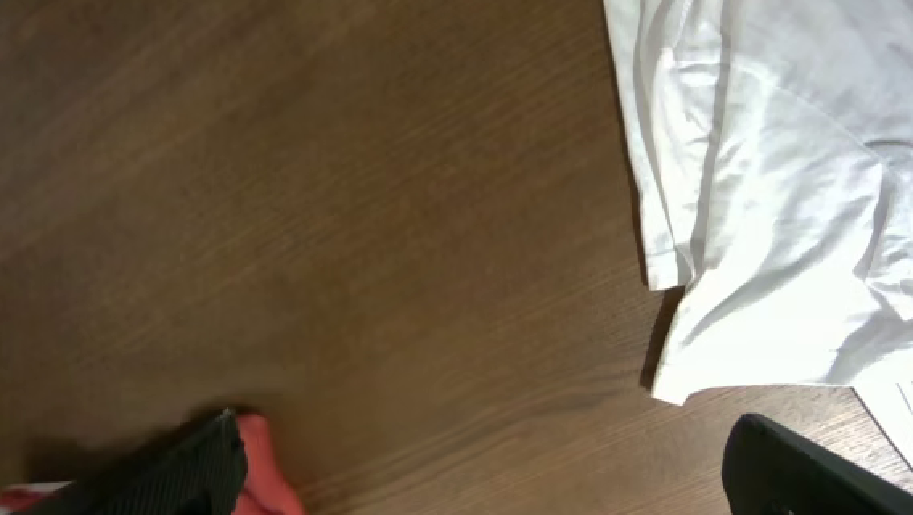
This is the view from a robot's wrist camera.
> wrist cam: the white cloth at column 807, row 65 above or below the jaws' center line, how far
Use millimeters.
Up by 44 mm
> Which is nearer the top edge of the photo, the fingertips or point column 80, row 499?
The fingertips
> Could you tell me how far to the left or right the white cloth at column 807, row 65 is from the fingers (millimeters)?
Right by 176 mm
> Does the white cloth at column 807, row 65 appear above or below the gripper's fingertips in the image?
Above
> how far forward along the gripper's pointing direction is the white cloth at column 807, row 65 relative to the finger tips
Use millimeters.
228 mm
